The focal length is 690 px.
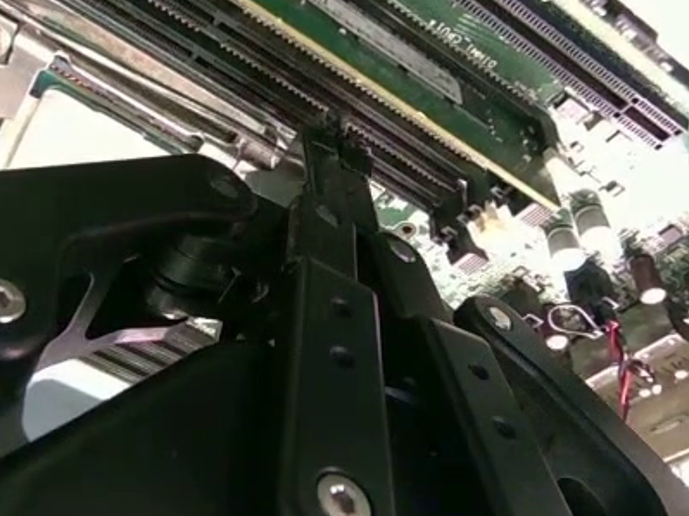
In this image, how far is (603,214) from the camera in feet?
0.58

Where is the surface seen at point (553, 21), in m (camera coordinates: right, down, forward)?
(0.041, -0.046, 0.135)

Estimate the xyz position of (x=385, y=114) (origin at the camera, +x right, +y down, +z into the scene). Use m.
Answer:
(0.009, -0.033, 0.158)

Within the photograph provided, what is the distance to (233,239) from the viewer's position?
10.9 cm

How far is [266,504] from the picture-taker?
0.06 meters

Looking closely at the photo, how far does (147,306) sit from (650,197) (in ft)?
0.43

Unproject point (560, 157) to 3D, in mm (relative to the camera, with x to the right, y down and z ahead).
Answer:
(45, -21, 147)

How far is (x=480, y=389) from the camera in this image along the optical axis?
0.09m

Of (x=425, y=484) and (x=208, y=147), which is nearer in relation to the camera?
(x=425, y=484)

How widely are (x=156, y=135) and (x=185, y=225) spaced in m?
0.07

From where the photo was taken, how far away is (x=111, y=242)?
0.09 m

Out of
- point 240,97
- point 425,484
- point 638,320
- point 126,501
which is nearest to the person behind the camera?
point 126,501

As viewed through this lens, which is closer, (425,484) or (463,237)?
(425,484)

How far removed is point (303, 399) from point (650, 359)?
0.15m

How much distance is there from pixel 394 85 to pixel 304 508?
0.08m

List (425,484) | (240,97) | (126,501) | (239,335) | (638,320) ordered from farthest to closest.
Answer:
(638,320), (240,97), (239,335), (425,484), (126,501)

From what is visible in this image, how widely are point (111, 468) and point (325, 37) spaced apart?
0.268 feet

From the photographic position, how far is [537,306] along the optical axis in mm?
198

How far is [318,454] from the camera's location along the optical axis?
68 mm

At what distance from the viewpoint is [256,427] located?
77mm

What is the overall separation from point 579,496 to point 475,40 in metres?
0.09

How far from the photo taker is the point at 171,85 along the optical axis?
0.16 metres
